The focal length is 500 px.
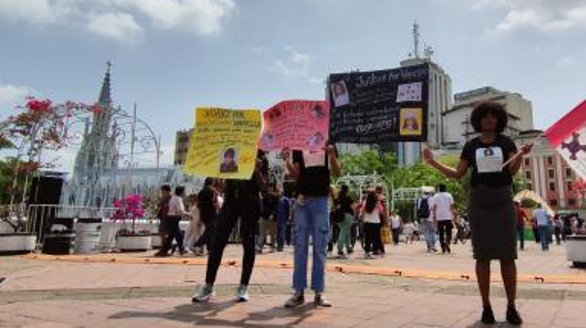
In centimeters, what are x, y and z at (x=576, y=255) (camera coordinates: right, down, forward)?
(519, 169, 864)

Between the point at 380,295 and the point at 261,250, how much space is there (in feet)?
26.9

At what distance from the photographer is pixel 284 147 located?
516cm

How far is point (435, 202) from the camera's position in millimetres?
13591

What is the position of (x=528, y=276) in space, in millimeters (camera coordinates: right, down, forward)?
(3508, 1680, 7114)

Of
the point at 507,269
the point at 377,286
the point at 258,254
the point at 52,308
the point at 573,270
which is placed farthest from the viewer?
the point at 258,254

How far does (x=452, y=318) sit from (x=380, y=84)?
586 cm

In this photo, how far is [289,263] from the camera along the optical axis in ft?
32.2

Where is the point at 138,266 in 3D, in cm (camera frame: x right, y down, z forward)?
(-269, 179, 947)

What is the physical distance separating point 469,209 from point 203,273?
4.79 metres

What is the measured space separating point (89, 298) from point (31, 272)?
11.4 ft

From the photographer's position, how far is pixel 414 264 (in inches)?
391

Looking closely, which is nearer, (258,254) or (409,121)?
(409,121)

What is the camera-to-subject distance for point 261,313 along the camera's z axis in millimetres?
4561

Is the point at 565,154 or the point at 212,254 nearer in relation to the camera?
the point at 565,154

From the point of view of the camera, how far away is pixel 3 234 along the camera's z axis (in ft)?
40.9

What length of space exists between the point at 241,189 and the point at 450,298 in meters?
2.52

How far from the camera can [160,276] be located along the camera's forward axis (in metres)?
7.58

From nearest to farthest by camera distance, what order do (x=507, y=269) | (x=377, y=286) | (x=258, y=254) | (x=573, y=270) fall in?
(x=507, y=269) < (x=377, y=286) < (x=573, y=270) < (x=258, y=254)

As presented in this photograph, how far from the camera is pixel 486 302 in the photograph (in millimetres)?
3926

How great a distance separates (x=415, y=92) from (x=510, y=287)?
5136 mm

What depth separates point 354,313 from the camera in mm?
4522

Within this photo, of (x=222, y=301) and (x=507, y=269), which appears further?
(x=222, y=301)
